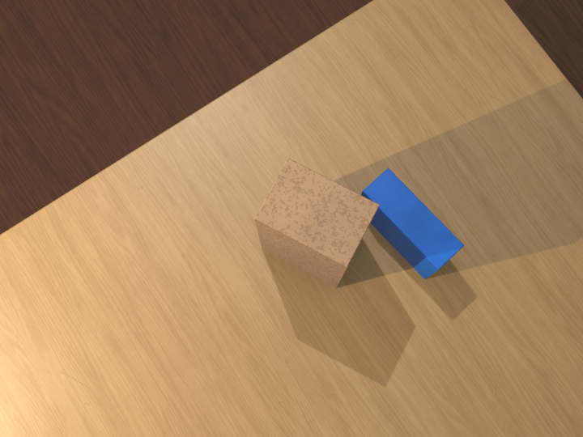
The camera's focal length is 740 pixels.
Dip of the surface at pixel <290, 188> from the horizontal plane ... 0 degrees
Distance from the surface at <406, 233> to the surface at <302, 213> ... 15.6 cm
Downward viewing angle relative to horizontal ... 78 degrees
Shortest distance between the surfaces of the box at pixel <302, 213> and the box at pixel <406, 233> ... 2.1 cm
